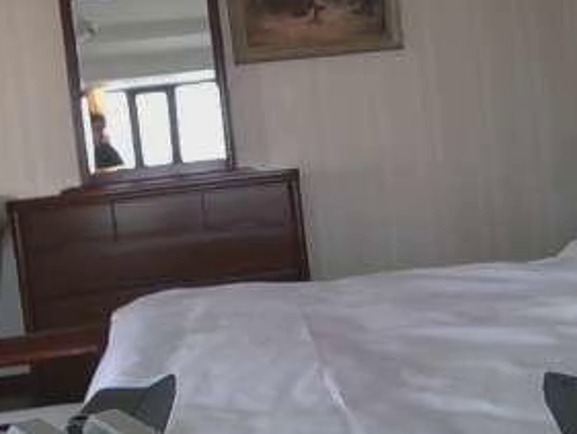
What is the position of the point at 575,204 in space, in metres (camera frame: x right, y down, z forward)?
(1.430, -0.061, 3.961)

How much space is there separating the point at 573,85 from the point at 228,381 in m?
3.350

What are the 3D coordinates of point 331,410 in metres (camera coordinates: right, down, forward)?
(0.047, 0.206, 0.869)

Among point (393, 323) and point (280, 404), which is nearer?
point (280, 404)

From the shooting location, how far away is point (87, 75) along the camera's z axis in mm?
3644

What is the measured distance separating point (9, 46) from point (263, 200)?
54.31 inches

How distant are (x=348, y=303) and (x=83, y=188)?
88.01 inches

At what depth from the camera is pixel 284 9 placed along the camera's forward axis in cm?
376.2

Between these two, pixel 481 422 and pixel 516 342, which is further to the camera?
pixel 516 342

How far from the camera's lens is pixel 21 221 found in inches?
126.88

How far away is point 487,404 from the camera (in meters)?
0.841

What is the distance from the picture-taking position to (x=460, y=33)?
386.9 centimetres

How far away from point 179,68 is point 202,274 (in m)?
0.994

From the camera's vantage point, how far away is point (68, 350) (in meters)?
1.761

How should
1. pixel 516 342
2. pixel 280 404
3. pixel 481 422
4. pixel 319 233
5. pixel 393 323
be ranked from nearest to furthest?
pixel 481 422 → pixel 280 404 → pixel 516 342 → pixel 393 323 → pixel 319 233

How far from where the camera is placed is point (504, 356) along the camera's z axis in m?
1.010

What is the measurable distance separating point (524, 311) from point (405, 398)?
16.64 inches

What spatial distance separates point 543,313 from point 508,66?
290.3 cm

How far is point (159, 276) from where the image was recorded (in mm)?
3282

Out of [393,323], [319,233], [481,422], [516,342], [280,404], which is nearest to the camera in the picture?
[481,422]

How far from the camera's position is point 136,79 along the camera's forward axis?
3671mm

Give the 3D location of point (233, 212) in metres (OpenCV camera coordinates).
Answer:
(-0.220, -0.017, 3.316)

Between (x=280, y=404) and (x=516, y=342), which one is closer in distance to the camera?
(x=280, y=404)
